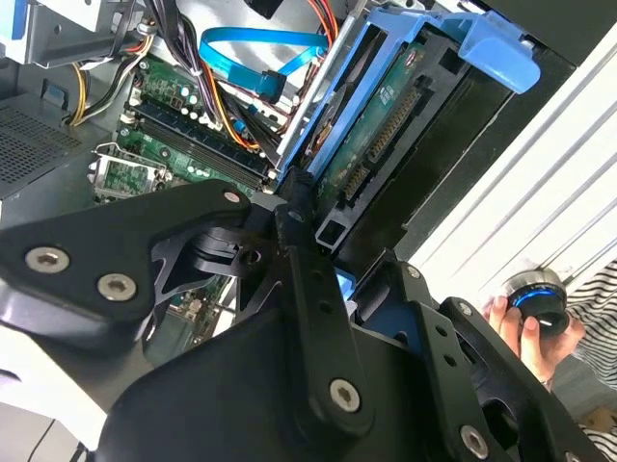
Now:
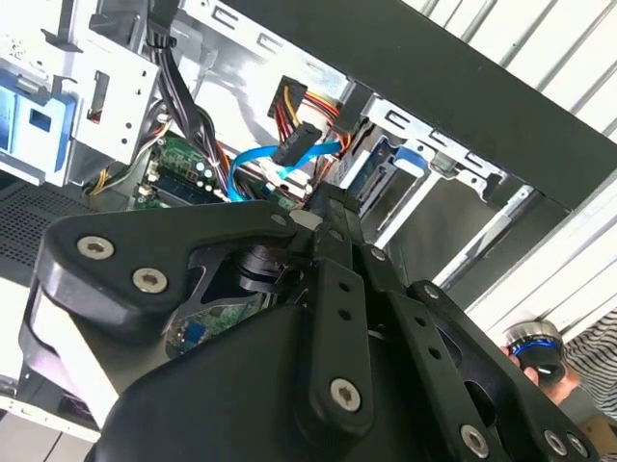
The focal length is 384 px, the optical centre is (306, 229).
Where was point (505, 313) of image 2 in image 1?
[505, 263]
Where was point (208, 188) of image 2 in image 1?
[193, 115]
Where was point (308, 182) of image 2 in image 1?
[296, 101]
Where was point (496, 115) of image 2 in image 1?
out of view
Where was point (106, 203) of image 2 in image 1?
[88, 138]
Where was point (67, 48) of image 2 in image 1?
out of view
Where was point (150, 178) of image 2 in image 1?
[133, 103]
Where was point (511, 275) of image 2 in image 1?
[511, 218]
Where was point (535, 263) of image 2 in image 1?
[536, 203]
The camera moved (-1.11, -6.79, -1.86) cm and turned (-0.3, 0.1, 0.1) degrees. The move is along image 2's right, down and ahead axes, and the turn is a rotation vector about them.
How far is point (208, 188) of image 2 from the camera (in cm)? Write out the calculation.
In image 1: (193, 115)
Lens distortion: small
With the camera's turn undone = (193, 115) rotated by (0.3, -0.1, -0.1) degrees = (192, 113)
Parallax in y = 113 - 188 = -75 px
Pixels from centre = 113 - 229 = -116 px
Depth = (focal length × move down - pixels from centre × move ahead) / parallax = (384 × (-6.79) - (-116) × (-1.86)) / (-75) = (-2607.36 - 215.76) / (-75) = -2823.12 / (-75) = 37.6 cm
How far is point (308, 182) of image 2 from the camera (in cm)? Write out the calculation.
In image 1: (296, 101)
Lens distortion: small
With the camera's turn undone = (296, 101) rotated by (0.3, -0.1, -0.1) degrees = (295, 99)
Parallax in y = 99 - 182 = -83 px
Pixels from centre = 99 - 229 = -130 px
Depth = (focal length × move down - pixels from centre × move ahead) / parallax = (384 × (-6.79) - (-130) × (-1.86)) / (-83) = (-2607.36 - 241.8) / (-83) = -2849.16 / (-83) = 34.3 cm
